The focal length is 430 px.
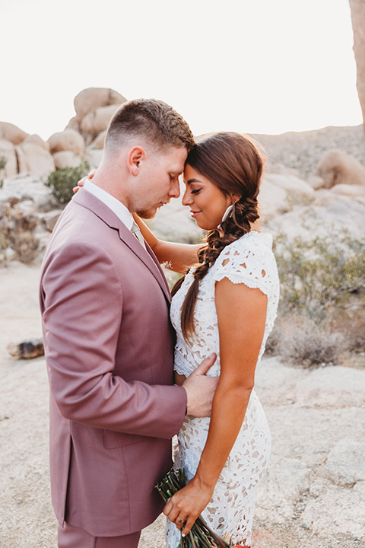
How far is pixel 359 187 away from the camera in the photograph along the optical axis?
21.3 meters

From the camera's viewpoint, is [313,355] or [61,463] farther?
[313,355]

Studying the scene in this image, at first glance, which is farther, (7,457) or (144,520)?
(7,457)

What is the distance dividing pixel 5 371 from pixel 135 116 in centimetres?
491

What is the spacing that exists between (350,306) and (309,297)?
0.66 metres

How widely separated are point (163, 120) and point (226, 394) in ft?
3.46

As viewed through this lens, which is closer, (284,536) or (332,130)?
(284,536)

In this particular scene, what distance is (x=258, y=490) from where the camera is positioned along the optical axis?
310 centimetres

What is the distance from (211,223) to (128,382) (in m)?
0.75

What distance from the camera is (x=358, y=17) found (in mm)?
2807

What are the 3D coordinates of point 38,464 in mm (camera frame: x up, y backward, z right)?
(-1625, -3660, -1230)

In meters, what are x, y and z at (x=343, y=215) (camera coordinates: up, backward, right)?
(2.11, -15.59, 5.85)

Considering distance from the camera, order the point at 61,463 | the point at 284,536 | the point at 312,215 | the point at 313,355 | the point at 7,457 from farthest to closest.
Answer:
the point at 312,215, the point at 313,355, the point at 7,457, the point at 284,536, the point at 61,463

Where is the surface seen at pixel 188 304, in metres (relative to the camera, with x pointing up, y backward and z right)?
(-0.11, -1.58, 0.02)

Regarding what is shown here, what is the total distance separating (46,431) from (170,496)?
3004mm

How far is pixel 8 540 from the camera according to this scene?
282 cm

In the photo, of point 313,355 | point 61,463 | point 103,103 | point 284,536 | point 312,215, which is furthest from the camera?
point 103,103

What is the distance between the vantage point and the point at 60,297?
47.8 inches

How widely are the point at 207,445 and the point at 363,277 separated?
18.0 ft

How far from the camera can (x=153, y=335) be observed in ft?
5.07

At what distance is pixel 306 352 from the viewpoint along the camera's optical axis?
5230 millimetres

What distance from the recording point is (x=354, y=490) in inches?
114

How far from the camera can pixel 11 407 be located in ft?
15.2
